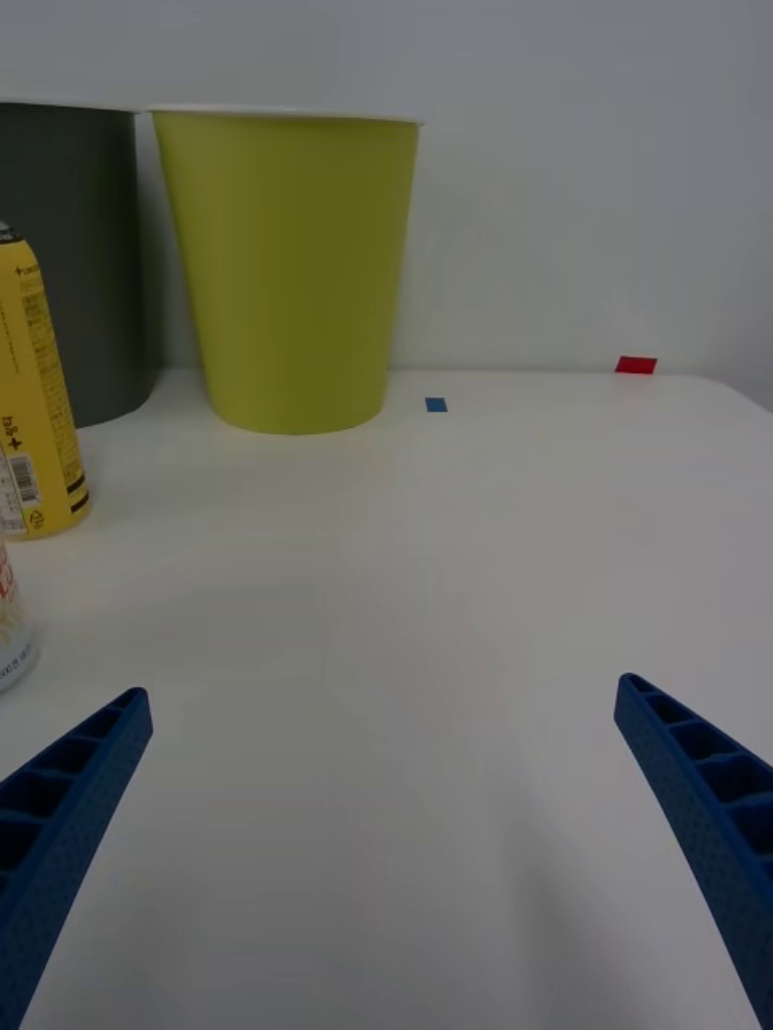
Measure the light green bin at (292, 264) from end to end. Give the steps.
Real size ~ 22.6 cm
Edge pixels: (271, 433), (284, 116)
Apparent size = sqrt((284 - 271)**2 + (433 - 116)**2) = 317 px
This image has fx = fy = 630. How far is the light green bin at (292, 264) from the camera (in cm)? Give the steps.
Depth = focal length * real size / apparent size = 630 * 22.6 / 317 = 44.9 cm
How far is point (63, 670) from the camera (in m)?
0.288
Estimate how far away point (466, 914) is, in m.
0.205
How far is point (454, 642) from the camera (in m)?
0.317
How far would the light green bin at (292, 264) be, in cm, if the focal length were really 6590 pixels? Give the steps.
Depth = focal length * real size / apparent size = 6590 * 22.6 / 317 = 469.8 cm
